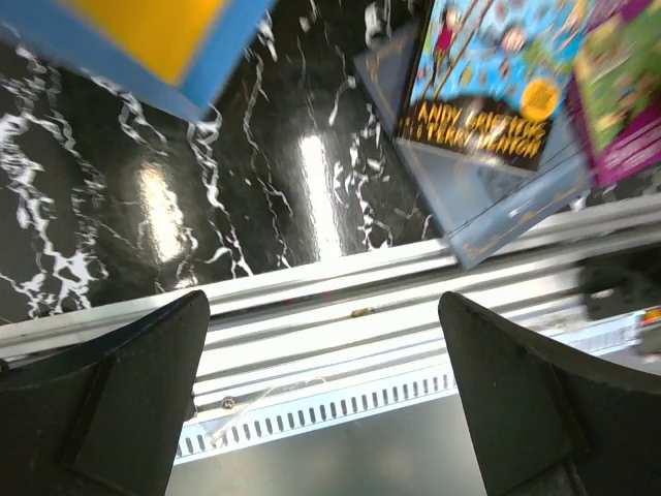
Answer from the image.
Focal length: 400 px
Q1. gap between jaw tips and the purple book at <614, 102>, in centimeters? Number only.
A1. 36.3

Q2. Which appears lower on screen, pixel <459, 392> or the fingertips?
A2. pixel <459, 392>

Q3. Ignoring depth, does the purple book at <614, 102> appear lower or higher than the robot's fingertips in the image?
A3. higher

